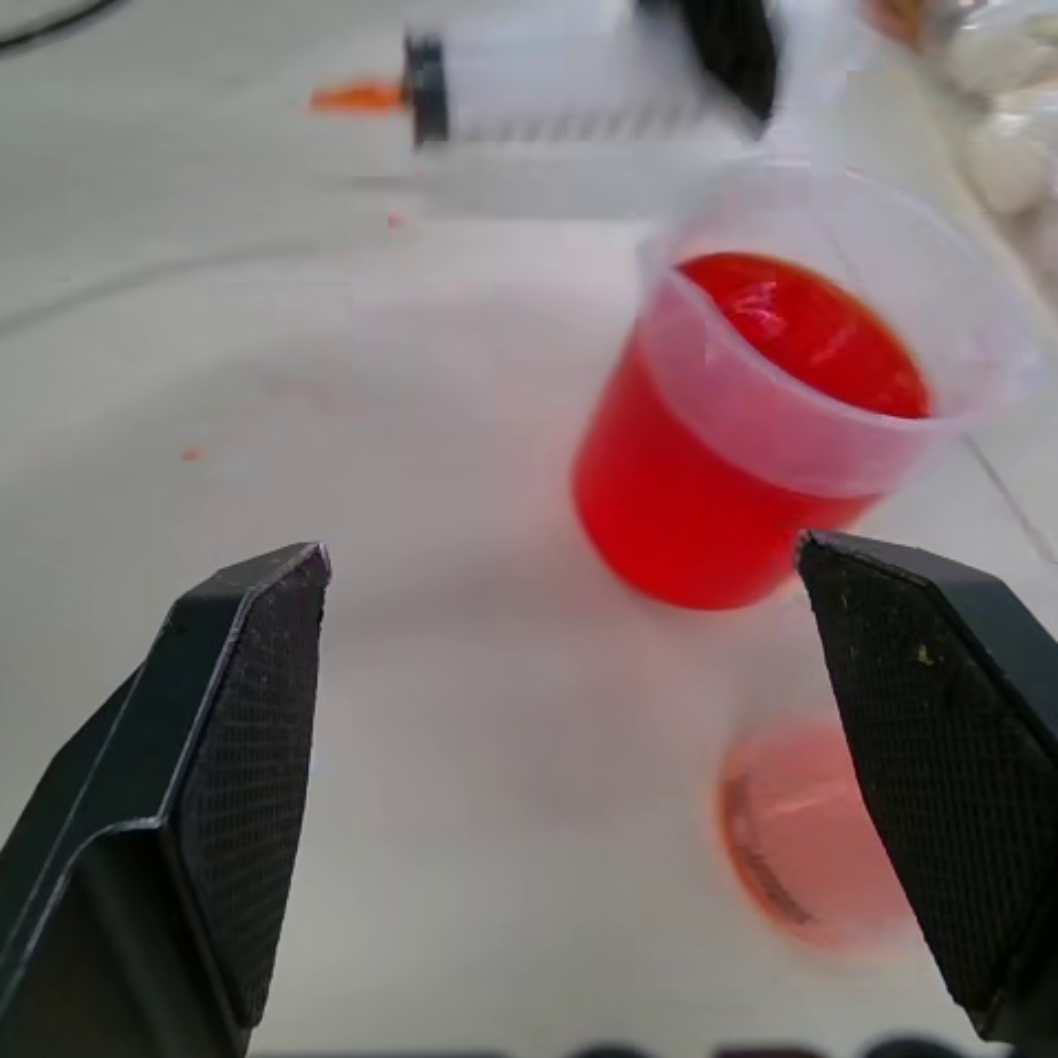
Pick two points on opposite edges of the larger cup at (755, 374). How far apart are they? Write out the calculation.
Actual size ~ 12.9 cm
Opposite edges: (581, 516), (943, 223)
Size in the image = sqrt((943 - 581)**2 + (516 - 223)**2) = 466 px
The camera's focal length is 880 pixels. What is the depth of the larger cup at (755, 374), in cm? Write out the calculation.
Distance = focal length * actual size / size in the image = 880 * 12.9 / 466 = 24.4 cm
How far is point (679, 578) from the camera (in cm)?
26.0
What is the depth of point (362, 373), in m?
0.29
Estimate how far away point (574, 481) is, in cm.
28.1
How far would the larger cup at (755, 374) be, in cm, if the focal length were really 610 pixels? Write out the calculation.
Distance = focal length * actual size / size in the image = 610 * 12.9 / 466 = 16.9 cm
